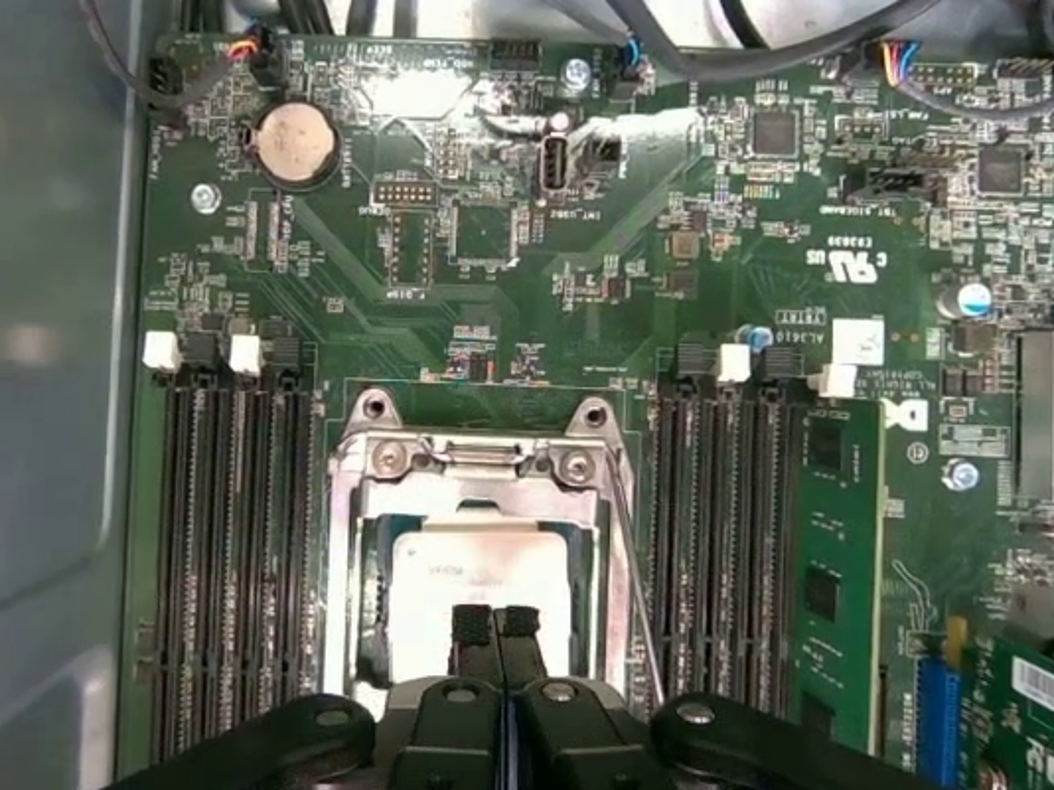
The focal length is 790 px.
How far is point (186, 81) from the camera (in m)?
0.204
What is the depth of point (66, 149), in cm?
17.0
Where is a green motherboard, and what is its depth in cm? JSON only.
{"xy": [796, 269], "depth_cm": 19.9}
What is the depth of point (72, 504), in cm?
17.7
